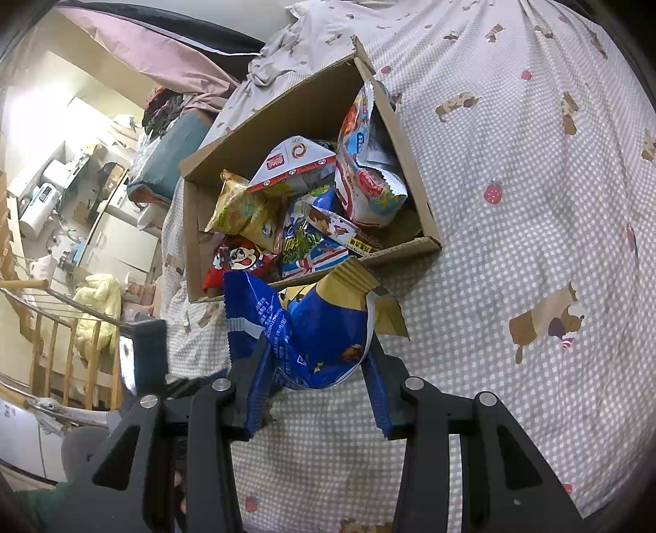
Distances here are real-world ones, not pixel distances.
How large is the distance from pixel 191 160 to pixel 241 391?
37.7cm

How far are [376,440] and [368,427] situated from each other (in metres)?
0.014

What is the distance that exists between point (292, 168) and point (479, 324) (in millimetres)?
222

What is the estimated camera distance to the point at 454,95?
24.9cm

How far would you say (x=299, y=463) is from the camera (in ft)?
0.669

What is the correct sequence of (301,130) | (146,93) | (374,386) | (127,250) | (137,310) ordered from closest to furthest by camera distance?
(374,386)
(301,130)
(146,93)
(137,310)
(127,250)

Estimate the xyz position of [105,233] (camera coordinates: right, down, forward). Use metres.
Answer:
(-2.175, -0.403, 1.880)

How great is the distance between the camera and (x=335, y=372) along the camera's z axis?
0.345 ft

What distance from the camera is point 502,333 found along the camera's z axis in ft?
0.490

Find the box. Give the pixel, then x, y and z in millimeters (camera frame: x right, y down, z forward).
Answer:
[287,119], at (-34, -172, 245)

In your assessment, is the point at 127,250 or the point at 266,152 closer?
the point at 266,152

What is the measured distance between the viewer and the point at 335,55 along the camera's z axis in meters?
0.570

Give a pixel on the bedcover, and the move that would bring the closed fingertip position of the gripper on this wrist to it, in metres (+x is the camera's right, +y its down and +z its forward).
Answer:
(533, 246), offset (0.178, -0.058, 0.022)

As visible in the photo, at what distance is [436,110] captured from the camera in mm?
265

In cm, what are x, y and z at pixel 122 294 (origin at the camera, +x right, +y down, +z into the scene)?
(-177.7, 19.8, 178.8)

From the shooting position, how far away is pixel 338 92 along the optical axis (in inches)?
8.29

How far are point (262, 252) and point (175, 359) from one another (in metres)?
0.287

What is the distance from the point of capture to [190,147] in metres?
0.647

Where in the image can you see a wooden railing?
(49, 349)

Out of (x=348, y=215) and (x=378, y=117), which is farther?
(x=348, y=215)
